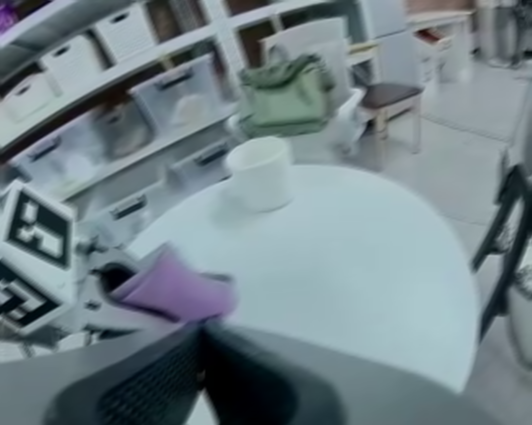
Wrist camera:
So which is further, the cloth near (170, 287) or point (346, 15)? Point (346, 15)
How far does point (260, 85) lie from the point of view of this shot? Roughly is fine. 47 in
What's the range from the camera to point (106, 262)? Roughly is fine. 8 in
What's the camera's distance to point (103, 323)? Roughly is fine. 6 in
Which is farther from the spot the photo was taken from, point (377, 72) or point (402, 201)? Point (377, 72)
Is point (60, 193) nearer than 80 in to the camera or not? Yes
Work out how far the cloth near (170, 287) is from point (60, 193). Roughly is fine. 49 in
